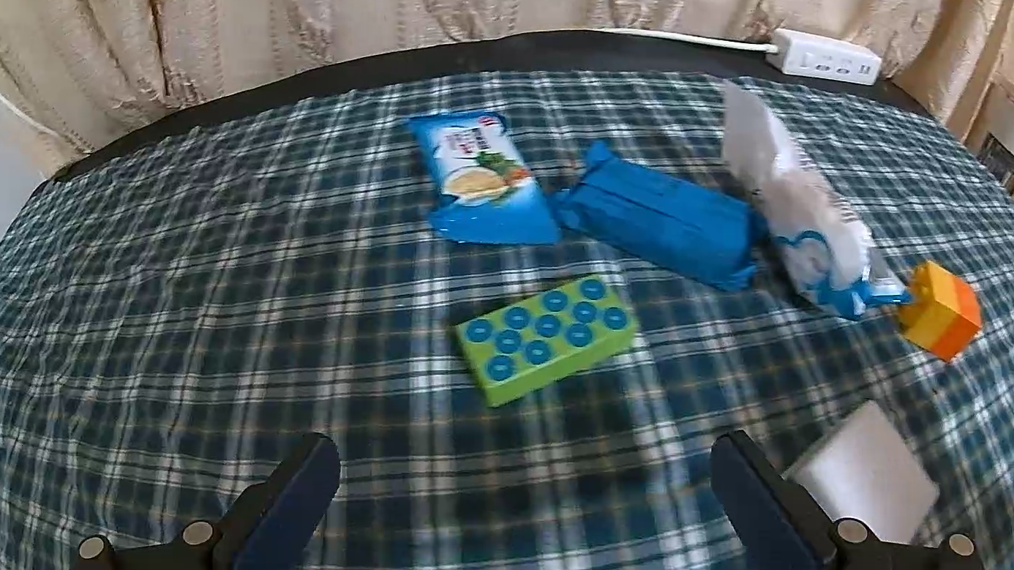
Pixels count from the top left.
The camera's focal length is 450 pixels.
Question: With the light blue packet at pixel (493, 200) as the reference, is the white power strip to its left or right in the image?
Answer: right

Question: Would the green studded brick at pixel (550, 336) turn out narrow enough for fingers spreading to 5 cm? Reply YES or NO.
Answer: YES.

Question: Toward which side of the frame must the white power strip be moved to get to the blue cloth at pixel (538, 568)? Say left or right.
Answer: left

Question: Would you say the white power strip is closer to the viewer than the light blue packet, or farther from the viewer?
Answer: farther

